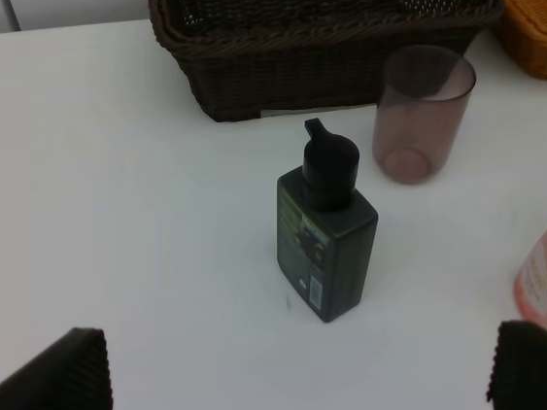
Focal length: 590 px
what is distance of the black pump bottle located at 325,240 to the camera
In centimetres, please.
34.0 centimetres.
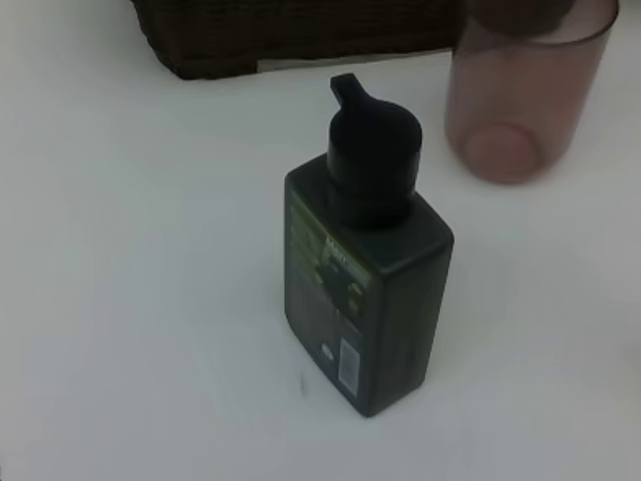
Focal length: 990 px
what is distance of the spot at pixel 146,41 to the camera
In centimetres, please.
55.5 centimetres.
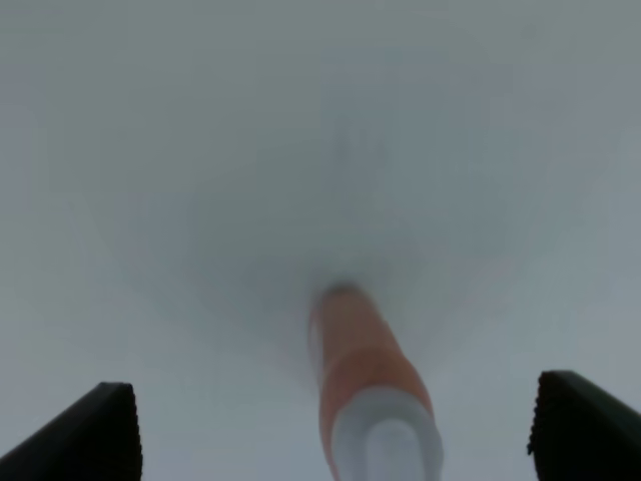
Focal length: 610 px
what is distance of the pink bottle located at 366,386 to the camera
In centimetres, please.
15.4 centimetres.
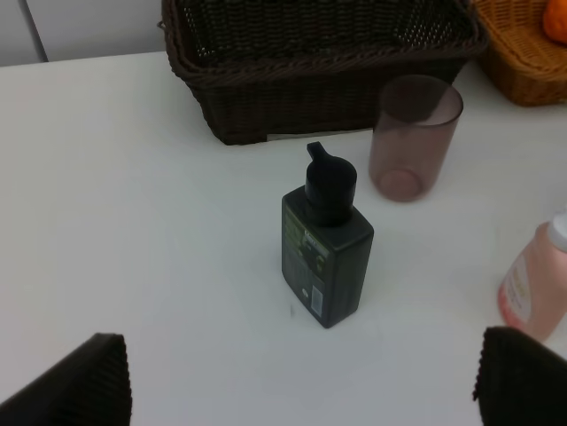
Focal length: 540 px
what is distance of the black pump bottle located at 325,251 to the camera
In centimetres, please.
34.1 centimetres.
